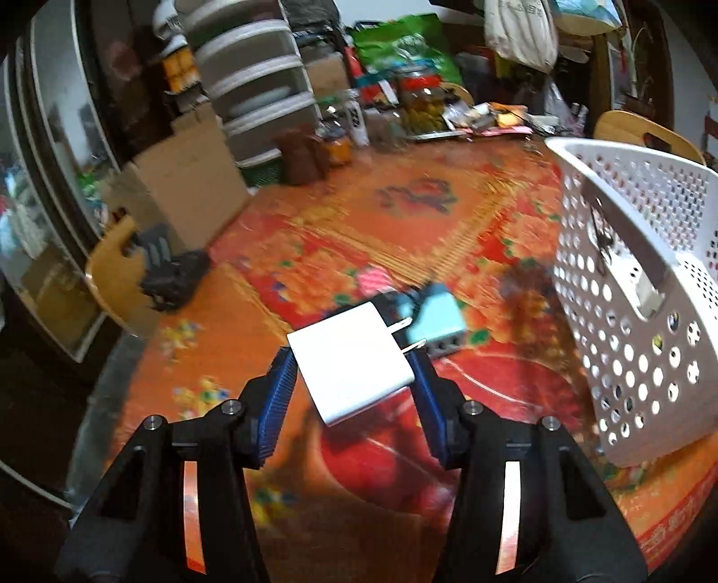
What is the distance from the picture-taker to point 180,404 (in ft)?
0.70

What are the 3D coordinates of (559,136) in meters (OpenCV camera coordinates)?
(0.524, -0.366, 0.472)

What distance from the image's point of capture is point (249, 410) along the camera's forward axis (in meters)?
0.07

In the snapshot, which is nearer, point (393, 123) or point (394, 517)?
point (394, 517)

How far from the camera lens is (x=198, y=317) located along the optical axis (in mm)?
307

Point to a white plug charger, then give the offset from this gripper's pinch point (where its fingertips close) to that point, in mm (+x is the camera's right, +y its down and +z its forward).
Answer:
[352, 357], offset (1, -5, -23)

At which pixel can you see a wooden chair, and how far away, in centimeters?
[115, 278], 42.3 centimeters

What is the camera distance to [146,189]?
0.32 m

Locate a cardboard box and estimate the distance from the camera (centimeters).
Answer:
(189,189), 39.6 centimeters

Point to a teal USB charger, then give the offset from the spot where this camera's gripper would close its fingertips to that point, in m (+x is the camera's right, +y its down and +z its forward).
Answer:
(438, 321), offset (0.059, -0.008, 0.049)

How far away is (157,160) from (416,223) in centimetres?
40.7

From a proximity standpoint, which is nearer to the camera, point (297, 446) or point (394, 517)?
point (394, 517)

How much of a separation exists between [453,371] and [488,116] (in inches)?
24.74

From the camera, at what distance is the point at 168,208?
0.36 m

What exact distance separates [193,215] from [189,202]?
0.03 meters

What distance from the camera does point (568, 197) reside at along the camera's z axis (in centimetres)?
13.1

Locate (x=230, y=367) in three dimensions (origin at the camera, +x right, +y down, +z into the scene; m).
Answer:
(-0.117, 0.082, 0.238)

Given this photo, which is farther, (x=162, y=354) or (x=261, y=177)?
(x=261, y=177)

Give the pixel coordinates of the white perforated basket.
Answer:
(637, 341)

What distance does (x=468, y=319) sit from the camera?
0.21m

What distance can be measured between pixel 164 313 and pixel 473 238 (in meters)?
0.42

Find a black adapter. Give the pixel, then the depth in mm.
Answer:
[386, 298], 204 mm

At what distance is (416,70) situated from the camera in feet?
1.63
